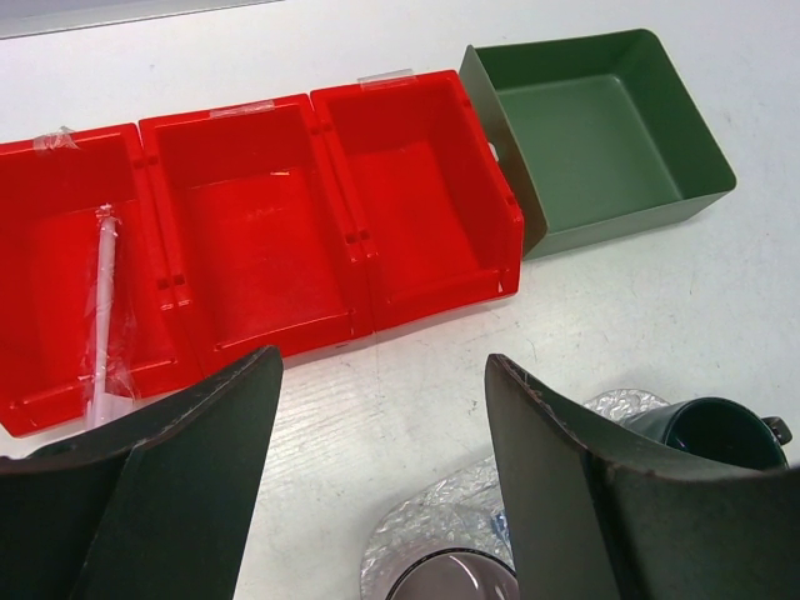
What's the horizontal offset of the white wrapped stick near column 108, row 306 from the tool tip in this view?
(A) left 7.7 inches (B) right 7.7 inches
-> A
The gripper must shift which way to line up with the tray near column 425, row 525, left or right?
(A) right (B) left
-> A
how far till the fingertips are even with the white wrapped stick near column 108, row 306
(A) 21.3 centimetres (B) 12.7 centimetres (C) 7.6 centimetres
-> B
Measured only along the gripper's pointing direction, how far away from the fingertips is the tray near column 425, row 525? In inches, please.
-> 0.7 inches
